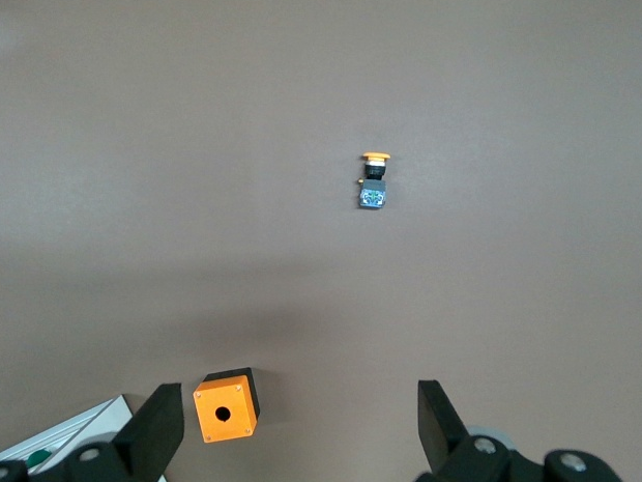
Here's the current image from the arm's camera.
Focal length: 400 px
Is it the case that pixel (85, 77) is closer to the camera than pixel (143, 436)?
No.

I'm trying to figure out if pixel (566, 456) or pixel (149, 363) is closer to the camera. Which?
Pixel (566, 456).

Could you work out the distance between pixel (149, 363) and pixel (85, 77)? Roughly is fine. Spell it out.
Forty-four centimetres.

